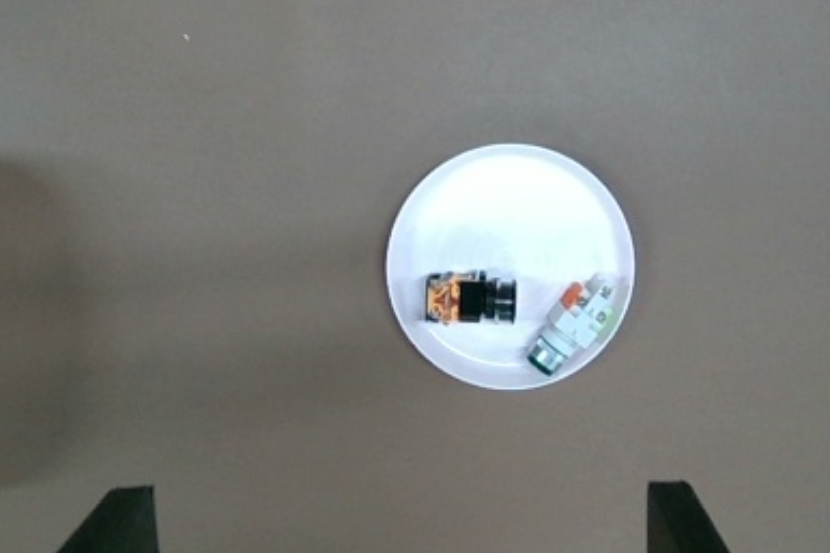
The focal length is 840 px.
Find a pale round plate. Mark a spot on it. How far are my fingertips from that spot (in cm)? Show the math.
Where the fingertips would meet: pixel (401, 500), depth ≈ 16.4 cm
Pale round plate: pixel (521, 214), depth ≈ 63.3 cm
Ahead = object depth − fingertip depth = 63.3 − 16.4 = 46.9 cm
Right of the fingertips ≈ 6.0 cm
Down from the fingertips ≈ -4.7 cm
Total distance = √(ahead² + right² + down²) = √(46.9² + 6.0² + (-4.7)²) = 47.5 cm
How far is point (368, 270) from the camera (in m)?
0.638
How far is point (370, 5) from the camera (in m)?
0.625
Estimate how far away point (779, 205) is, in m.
0.634
